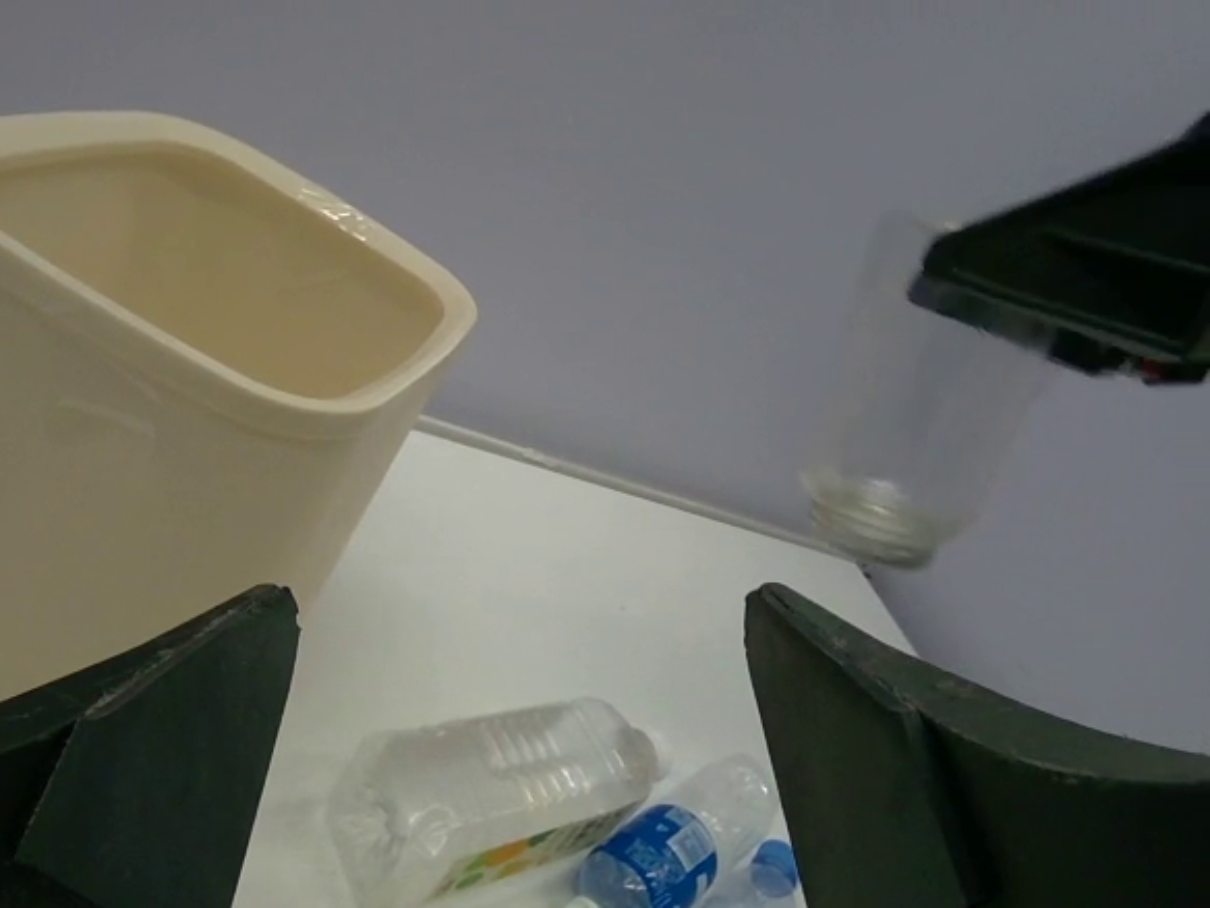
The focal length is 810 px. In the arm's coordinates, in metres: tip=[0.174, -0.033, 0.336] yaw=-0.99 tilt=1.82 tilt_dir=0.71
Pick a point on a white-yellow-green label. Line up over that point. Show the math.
White-yellow-green label: at (494, 865)
Going straight down, the gripper lands: below the image
Gap right in the image ≈ 0.124 m
Gap up in the image ≈ 0.139 m
Image right, in the arm's axes = (cos(yaw), sin(yaw)) = (cos(-0.99), sin(-0.99)) = (0.549, -0.836)
Image up, in the arm's axes = (-sin(yaw), cos(yaw)) = (0.836, 0.549)
Move = gap right * image right + gap up * image up = 0.124 * (0.549, -0.836) + 0.139 * (0.836, 0.549) = (0.184, -0.027) m
Target = tip + move = (0.174, -0.033) + (0.184, -0.027) = (0.358, -0.060) m
Distance to move = sqrt(0.184^2 + (-0.027)^2) = 0.186 m
Lined up already (within 0.02 m)? 0.186 >= 0.02, so no
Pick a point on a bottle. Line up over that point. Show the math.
Bottle: at (655, 869)
Going straight down, the gripper lands: below the image
Gap right in the image ≈ 0.219 m
Gap up in the image ≈ 0.154 m
Image right, in the arm's axes = (cos(yaw), sin(yaw)) = (cos(-0.99), sin(-0.99)) = (0.549, -0.836)
Image up, in the arm's axes = (-sin(yaw), cos(yaw)) = (0.836, 0.549)
Move = gap right * image right + gap up * image up = 0.219 * (0.549, -0.836) + 0.154 * (0.836, 0.549) = (0.249, -0.099) m
Target = tip + move = (0.174, -0.033) + (0.249, -0.099) = (0.423, -0.132) m
Distance to move = sqrt(0.249^2 + (-0.099)^2) = 0.268 m
Lined up already (within 0.02 m)? 0.268 >= 0.02, so no
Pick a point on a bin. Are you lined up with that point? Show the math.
Bin: at (170, 357)
Going straight down, the gripper lands: below the image
Gap right in the image ≈ -0.101 m
Gap up in the image ≈ 0.139 m
Image right, in the arm's axes = (cos(yaw), sin(yaw)) = (cos(-0.99), sin(-0.99)) = (0.549, -0.836)
Image up, in the arm's axes = (-sin(yaw), cos(yaw)) = (0.836, 0.549)
Move = gap right * image right + gap up * image up = -0.101 * (0.549, -0.836) + 0.139 * (0.836, 0.549) = (0.061, 0.161) m
Target = tip + move = (0.174, -0.033) + (0.061, 0.161) = (0.235, 0.128) m
Distance to move = sqrt(0.061^2 + 0.161^2) = 0.172 m
Lined up (within 0.02 m)? 0.172 >= 0.02, so no
